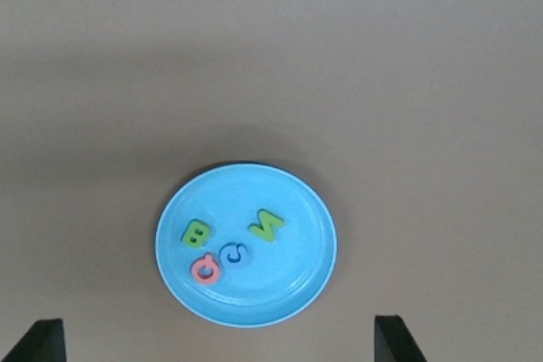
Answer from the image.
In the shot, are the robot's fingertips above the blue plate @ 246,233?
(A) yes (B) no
(B)
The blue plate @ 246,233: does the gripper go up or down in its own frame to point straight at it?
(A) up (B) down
(B)
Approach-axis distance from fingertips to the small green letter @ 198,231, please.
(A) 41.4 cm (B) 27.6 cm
(A)
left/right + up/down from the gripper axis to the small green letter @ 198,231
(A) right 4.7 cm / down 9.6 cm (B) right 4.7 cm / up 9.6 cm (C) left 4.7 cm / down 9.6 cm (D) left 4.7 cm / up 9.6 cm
(C)
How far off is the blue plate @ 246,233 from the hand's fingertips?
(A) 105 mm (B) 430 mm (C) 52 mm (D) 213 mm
(B)
